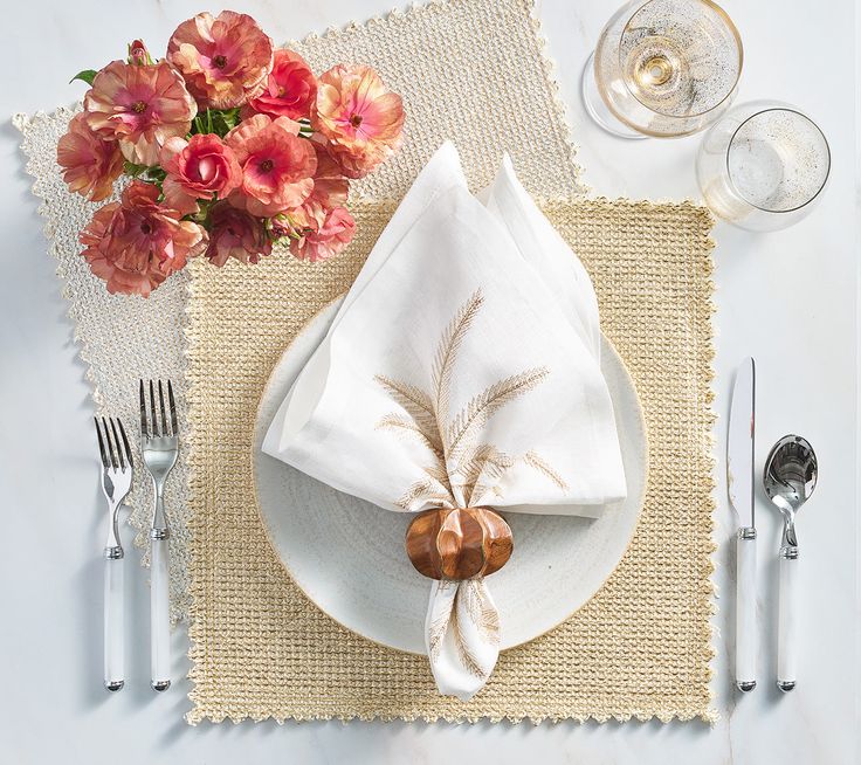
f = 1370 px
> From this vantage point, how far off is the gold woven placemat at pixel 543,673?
about 1.018 m
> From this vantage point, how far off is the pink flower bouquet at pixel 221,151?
about 0.776 m
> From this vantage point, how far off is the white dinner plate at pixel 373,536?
about 0.993 m
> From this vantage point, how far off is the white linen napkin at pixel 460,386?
about 0.943 m
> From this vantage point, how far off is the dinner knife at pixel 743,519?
about 1.020 m
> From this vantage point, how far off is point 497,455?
about 0.941 m
